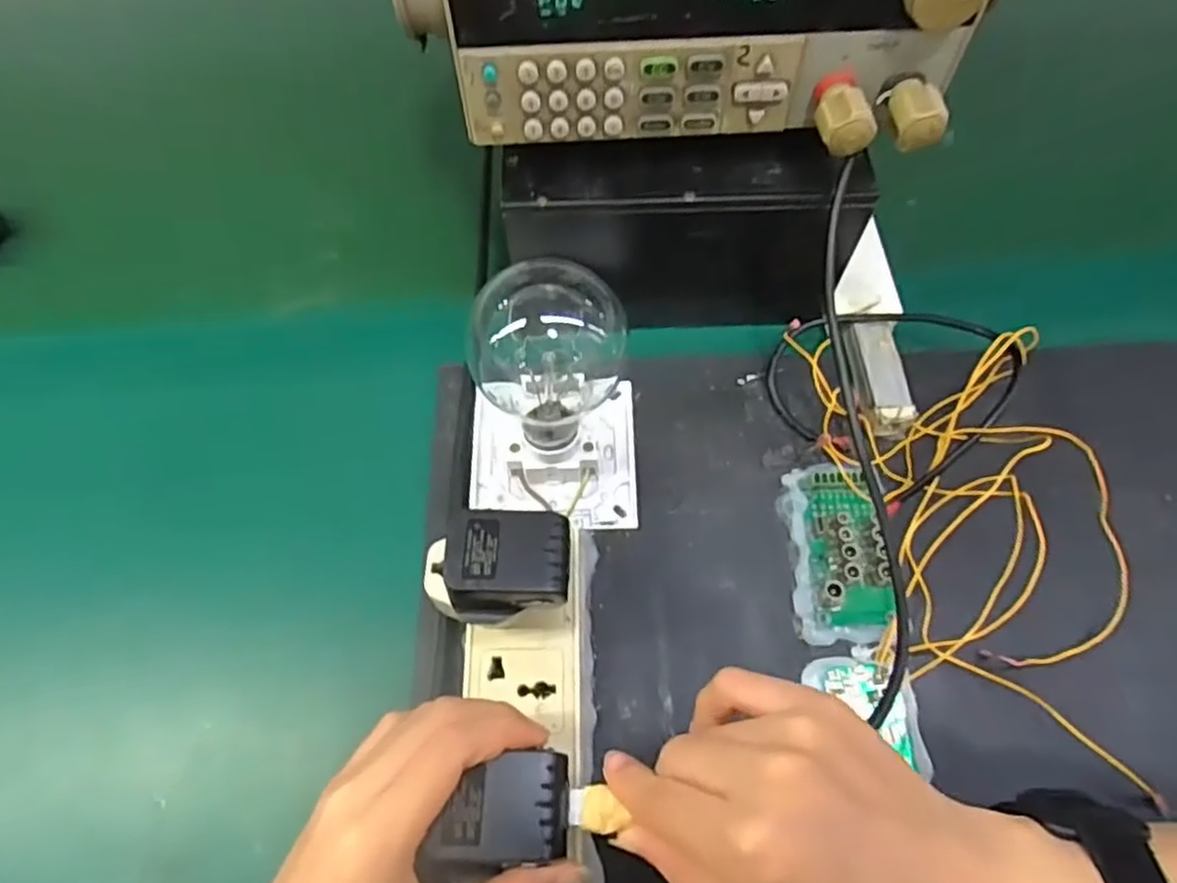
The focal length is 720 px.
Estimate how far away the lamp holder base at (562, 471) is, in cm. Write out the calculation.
Edge pixels: (471, 455), (635, 455)
Physical span ≈ 8.7 cm
Span in the image = 635 - 471 = 164 px
Distance = focal length * physical span / span in the image = 720 * 8.7 / 164 = 38.2 cm
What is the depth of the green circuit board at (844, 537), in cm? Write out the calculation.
Edge pixels: (832, 465), (859, 628)
Physical span ≈ 8.2 cm
Span in the image = sqrt((859 - 832)^2 + (628 - 465)^2) = 165 px
Distance = focal length * physical span / span in the image = 720 * 8.2 / 165 = 35.8 cm
